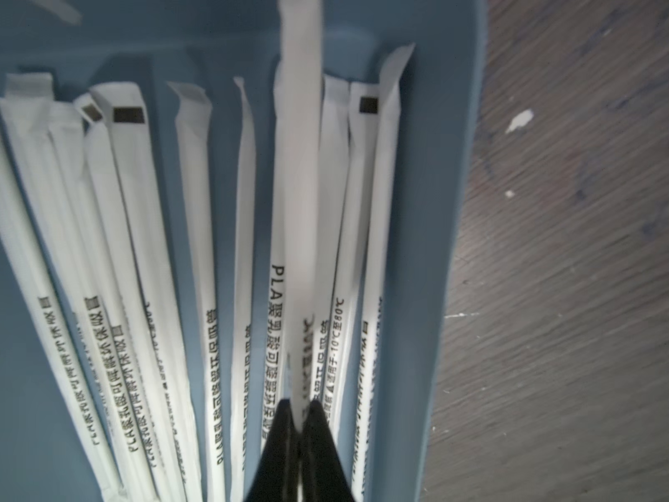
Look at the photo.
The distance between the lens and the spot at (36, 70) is 0.083m.
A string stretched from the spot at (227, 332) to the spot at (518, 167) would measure 0.126m.
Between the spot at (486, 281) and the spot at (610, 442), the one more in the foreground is the spot at (486, 281).
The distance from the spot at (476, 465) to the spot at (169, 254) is 0.182m.
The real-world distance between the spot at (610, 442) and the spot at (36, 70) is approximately 0.278m.
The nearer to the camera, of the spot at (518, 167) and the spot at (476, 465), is the spot at (518, 167).
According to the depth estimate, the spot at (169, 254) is 0.103m from the camera.
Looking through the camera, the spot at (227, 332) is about 0.117m away.
